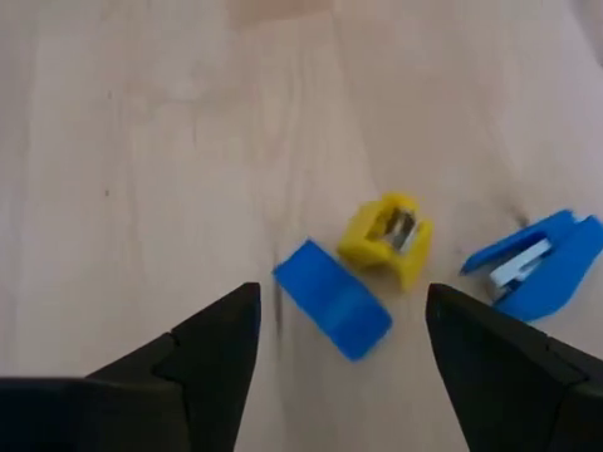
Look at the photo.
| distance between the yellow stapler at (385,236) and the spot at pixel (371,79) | 0.076 metres |
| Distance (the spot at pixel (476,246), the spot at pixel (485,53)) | 0.084 metres |
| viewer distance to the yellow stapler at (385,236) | 0.127 metres |
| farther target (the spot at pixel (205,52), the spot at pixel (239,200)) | the spot at pixel (205,52) |
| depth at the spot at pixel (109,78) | 0.185 metres |
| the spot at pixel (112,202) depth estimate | 0.163 metres |
